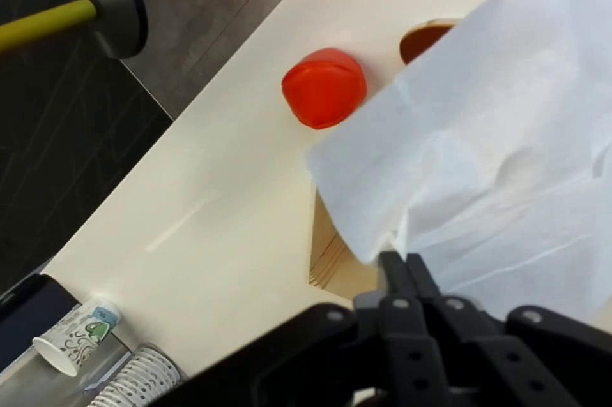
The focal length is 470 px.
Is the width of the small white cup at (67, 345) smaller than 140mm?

Yes.

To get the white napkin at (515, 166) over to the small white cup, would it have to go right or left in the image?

Left.

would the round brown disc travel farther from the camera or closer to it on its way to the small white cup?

Farther.

